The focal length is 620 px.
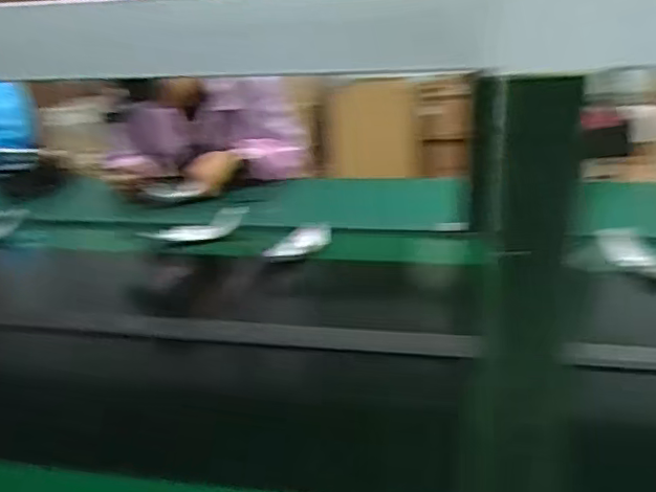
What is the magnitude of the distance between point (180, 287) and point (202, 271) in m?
0.080

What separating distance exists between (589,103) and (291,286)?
954 millimetres

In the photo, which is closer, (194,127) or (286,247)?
(286,247)

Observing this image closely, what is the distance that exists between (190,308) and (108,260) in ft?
0.736

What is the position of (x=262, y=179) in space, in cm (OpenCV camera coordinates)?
(-17.6, -17.9, 166.1)

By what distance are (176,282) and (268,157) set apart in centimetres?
41.3

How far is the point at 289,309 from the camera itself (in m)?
1.537

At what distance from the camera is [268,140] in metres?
1.743

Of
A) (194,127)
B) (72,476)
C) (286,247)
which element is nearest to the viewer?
(72,476)

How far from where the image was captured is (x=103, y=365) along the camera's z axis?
1.074 m

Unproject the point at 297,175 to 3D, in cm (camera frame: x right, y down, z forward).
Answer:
(-8.5, -19.4, 169.5)

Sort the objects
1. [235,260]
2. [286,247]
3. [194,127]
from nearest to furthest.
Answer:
[286,247] → [235,260] → [194,127]

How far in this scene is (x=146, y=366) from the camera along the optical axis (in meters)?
1.170

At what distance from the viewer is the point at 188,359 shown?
125.2 centimetres

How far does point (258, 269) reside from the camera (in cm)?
143.6

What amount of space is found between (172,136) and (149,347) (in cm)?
62.3

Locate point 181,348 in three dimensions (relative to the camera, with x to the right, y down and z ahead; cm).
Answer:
(-29.4, 20.5, 124.3)

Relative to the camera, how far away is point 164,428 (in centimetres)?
115.7

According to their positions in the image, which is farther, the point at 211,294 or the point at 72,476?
the point at 211,294

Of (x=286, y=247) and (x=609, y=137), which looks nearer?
(x=286, y=247)

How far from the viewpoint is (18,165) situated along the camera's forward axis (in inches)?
62.90

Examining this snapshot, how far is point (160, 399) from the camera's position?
1194 millimetres

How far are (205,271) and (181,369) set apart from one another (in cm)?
27.9
